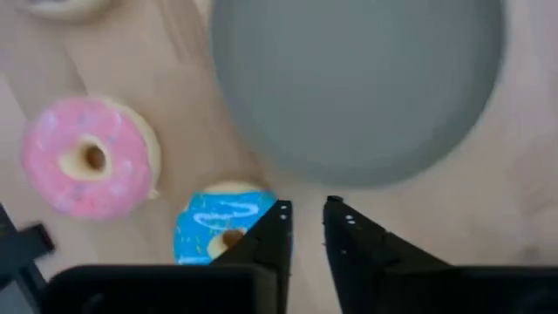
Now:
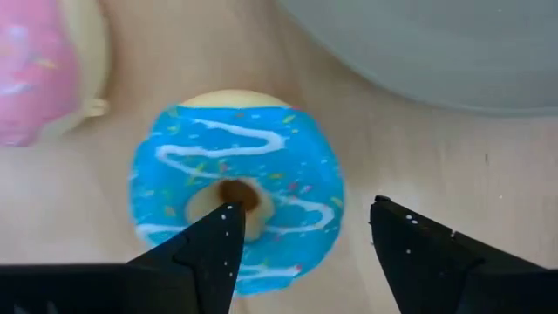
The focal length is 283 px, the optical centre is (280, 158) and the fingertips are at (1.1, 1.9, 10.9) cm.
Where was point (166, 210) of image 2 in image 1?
[197, 248]
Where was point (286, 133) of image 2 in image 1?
[260, 204]
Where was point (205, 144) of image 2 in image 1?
[219, 213]
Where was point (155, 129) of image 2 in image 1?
[191, 206]
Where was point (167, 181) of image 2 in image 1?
[198, 233]
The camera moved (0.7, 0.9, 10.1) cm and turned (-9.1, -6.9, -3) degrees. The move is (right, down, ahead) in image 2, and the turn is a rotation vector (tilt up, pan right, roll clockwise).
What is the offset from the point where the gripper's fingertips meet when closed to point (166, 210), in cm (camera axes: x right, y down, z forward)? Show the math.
Same point in image 1: (197, 248)
Lens distortion: small
Corrected for the turn = (197, 248) rotated by (9.1, 6.9, 3) degrees = (232, 195)
Disparity in x = 232 - 166 = 66 px
Pixels from centre = 232 - 280 = -48 px
Depth = (focal length * move right - pixels from centre * move ahead) / disparity = (283 * 0.7 - (-48) * 10.1) / 66 = (198.1 - (-484.8)) / 66 = 682.9 / 66 = 10.3 cm
Right of the camera = (x - centre x) * depth / focal length = (166 - 280) * 10.3 / 283 = -4.1 cm
Down from the camera = (y - centre y) * depth / focal length = (210 - 158) * 10.3 / 283 = 1.9 cm
From the fingertips = (right, down, depth) - fingertips = (-4.1, 1.9, 10.3) - (1.1, 1.9, 10.9) = (-5.2, 0.0, -0.6) cm
Between the fingers? no
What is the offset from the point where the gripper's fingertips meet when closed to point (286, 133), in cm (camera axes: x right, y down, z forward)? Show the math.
Same point in image 1: (260, 204)
Lens distortion: small
Corrected for the turn = (260, 204) rotated by (9.1, 6.9, 3) degrees = (293, 158)
Disparity in y = 158 - 133 = 25 px
Pixels from centre = 158 - 158 = 0 px
Depth = (focal length * move down - pixels from centre * move ahead) / disparity = (283 * 0.9 - 0 * 10.1) / 25 = (254.7 - 0) / 25 = 254.7 / 25 = 10.2 cm
Right of the camera = (x - centre x) * depth / focal length = (286 - 280) * 10.2 / 283 = 0.2 cm
Down from the camera = (y - centre y) * depth / focal length = (133 - 158) * 10.2 / 283 = -0.9 cm
From the fingertips = (right, down, depth) - fingertips = (0.2, -0.9, 10.2) - (1.1, 1.9, 10.9) = (-0.9, -2.8, -0.7) cm
Between the fingers? no
